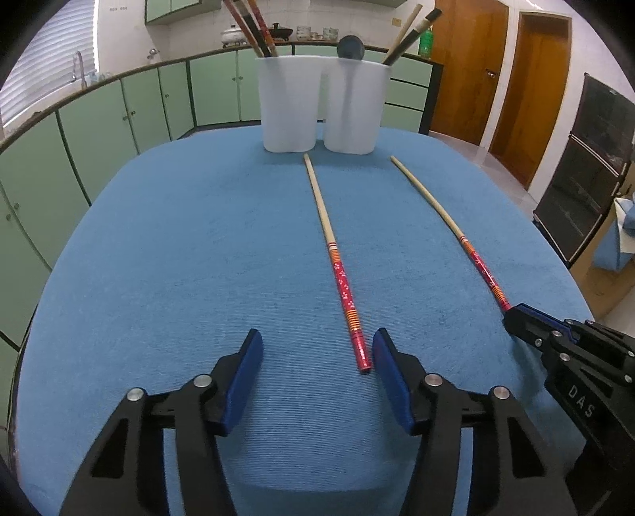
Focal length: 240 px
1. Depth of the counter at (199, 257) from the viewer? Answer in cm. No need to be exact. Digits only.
16
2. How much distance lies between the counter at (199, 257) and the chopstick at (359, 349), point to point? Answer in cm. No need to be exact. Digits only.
12
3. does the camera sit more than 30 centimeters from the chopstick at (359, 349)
no
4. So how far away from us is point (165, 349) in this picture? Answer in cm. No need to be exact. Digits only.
11
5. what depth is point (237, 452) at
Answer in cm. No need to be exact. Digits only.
9
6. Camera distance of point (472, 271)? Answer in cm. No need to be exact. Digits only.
16
